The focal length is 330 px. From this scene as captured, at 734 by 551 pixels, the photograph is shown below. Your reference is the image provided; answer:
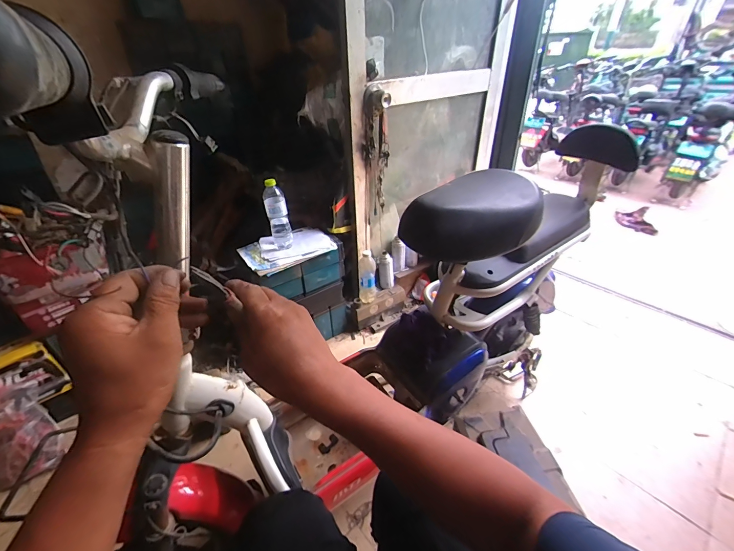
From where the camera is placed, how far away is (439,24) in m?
1.092

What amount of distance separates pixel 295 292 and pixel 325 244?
0.195 m

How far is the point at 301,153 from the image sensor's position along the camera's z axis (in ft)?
4.454

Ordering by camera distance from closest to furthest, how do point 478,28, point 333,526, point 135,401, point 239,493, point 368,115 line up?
point 135,401
point 333,526
point 239,493
point 368,115
point 478,28

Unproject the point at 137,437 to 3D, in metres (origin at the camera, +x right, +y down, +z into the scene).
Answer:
(-0.169, 0.119, 0.242)

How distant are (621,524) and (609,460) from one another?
0.183 meters

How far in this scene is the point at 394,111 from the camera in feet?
3.649

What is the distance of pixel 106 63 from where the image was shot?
1283 mm

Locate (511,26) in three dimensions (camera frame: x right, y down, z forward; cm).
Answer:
(57.5, -99.2, 131.4)

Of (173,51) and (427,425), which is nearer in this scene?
(427,425)

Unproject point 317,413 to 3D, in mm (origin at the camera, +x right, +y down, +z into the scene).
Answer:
(-48, 133, 318)

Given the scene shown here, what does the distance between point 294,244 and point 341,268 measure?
0.197 m

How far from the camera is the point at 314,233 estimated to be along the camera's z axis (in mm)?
1195

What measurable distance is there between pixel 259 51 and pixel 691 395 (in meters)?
2.259

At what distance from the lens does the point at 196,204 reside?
1247 millimetres

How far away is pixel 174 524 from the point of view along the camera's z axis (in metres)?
0.543

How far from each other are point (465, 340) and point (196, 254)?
1.037m

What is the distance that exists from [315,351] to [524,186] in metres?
0.534

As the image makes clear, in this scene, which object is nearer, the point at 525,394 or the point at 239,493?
the point at 239,493

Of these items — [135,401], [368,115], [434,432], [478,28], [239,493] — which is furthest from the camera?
[478,28]

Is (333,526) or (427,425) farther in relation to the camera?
(333,526)

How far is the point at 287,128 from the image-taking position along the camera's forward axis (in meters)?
1.346

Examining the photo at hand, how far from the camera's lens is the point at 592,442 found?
104.1 cm
